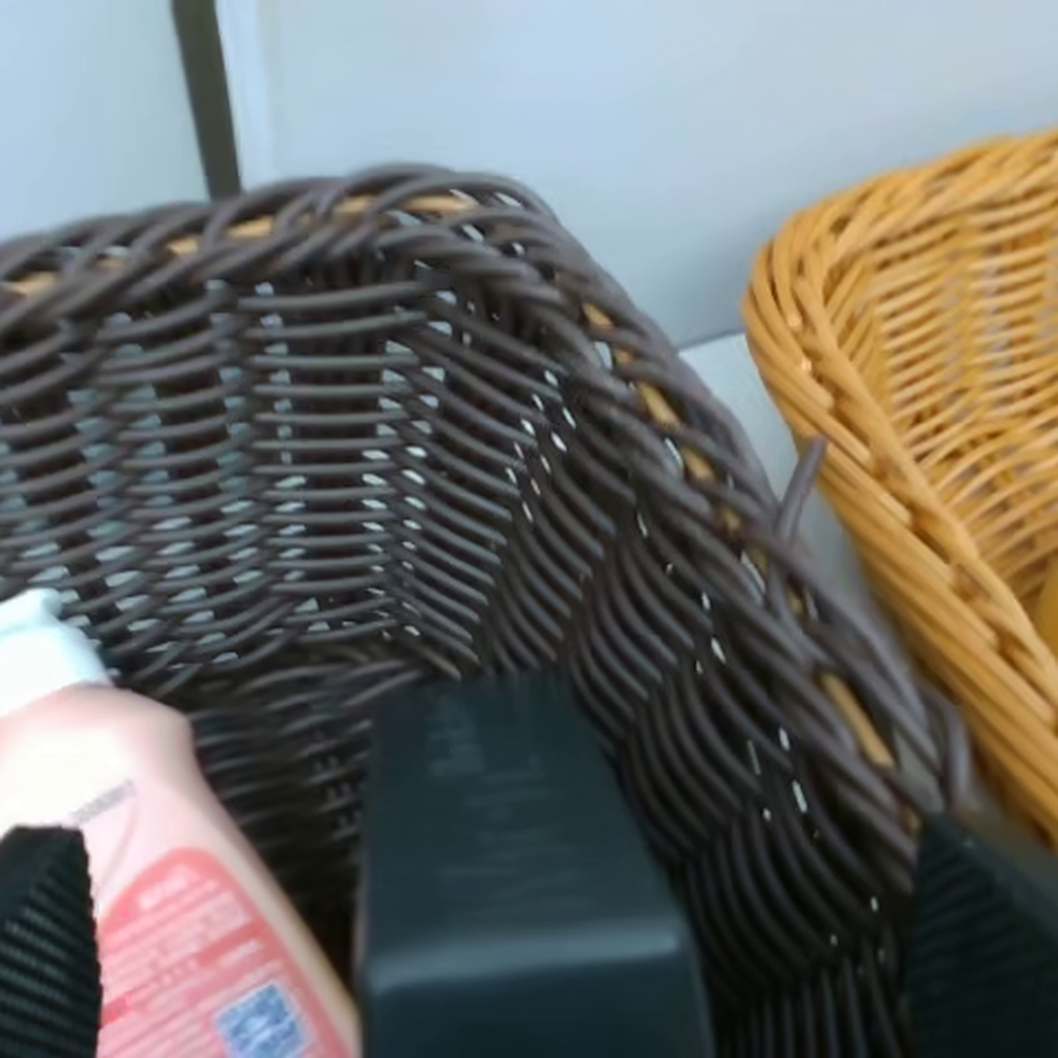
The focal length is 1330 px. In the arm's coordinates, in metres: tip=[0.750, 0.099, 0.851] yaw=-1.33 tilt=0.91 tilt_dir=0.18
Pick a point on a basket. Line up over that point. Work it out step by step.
Basket: pixel (296, 439)
Where the gripper would land: (482, 906)
Gap right in the picture ≈ -0.026 m
Gap up in the picture ≈ 0.095 m
Picture right, in the arm's axes = (cos(yaw), sin(yaw)) = (cos(-1.33), sin(-1.33)) = (0.238, -0.971)
Picture up, in the arm's axes = (-sin(yaw), cos(yaw)) = (0.971, 0.238)
Move = gap right × picture right + gap up × picture up = -0.026 × (0.238, -0.971) + 0.095 × (0.971, 0.238) = (0.086, 0.048) m
New position = tip + move = (0.750, 0.099) + (0.086, 0.048) = (0.836, 0.147) m
Distance to move = √(0.086² + 0.048²) = 0.098 m
Lined up to begin with (within 0.02 m)? 0.098 ≥ 0.02, so no
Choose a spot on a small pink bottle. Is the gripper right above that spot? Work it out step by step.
Small pink bottle: pixel (122, 858)
Where the gripper would land: (482, 906)
Gap right in the picture ≈ -0.047 m
Gap up in the picture ≈ 0.021 m
Picture right, in the arm's axes = (cos(yaw), sin(yaw)) = (cos(-1.33), sin(-1.33)) = (0.238, -0.971)
Picture up, in the arm's axes = (-sin(yaw), cos(yaw)) = (0.971, 0.238)
Move = gap right × picture right + gap up × picture up = -0.047 × (0.238, -0.971) + 0.021 × (0.971, 0.238) = (0.009, 0.051) m
New position = tip + move = (0.750, 0.099) + (0.009, 0.051) = (0.759, 0.150) m
Distance to move = √(0.009² + 0.051²) = 0.052 m
Lined up (within 0.02 m)? 0.052 ≥ 0.02, so no
